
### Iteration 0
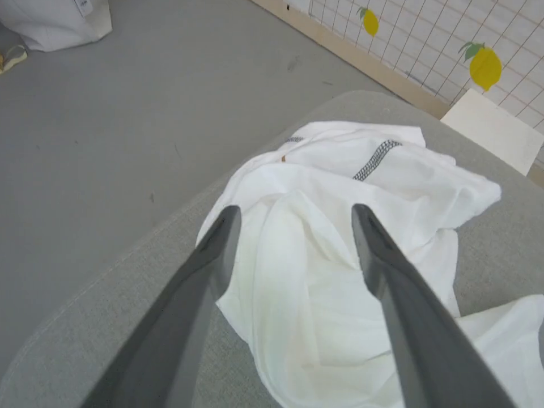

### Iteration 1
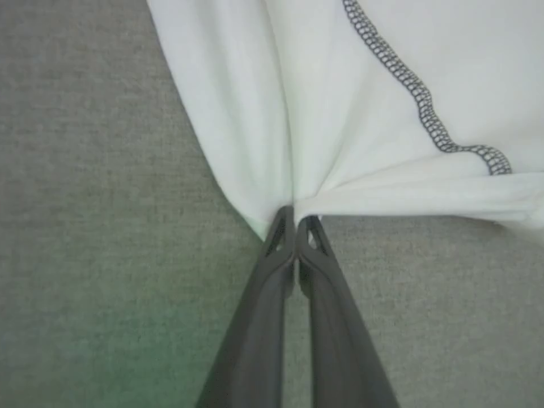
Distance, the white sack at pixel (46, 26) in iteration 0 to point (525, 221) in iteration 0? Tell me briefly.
128.6 cm
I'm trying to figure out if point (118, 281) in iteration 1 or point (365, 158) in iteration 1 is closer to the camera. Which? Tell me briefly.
The closer one is point (118, 281) in iteration 1.
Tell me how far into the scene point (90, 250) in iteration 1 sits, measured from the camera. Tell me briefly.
That's 8.9 cm.
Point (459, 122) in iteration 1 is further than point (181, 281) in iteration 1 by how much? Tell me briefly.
Close to 2.9 cm.
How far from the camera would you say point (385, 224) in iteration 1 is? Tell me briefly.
11.0 cm or so.
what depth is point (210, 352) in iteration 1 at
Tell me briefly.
About 9.5 cm from the camera.
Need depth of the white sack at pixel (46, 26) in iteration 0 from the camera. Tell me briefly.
Depth: 85.9 cm.
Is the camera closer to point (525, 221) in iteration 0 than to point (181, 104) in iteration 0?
Yes
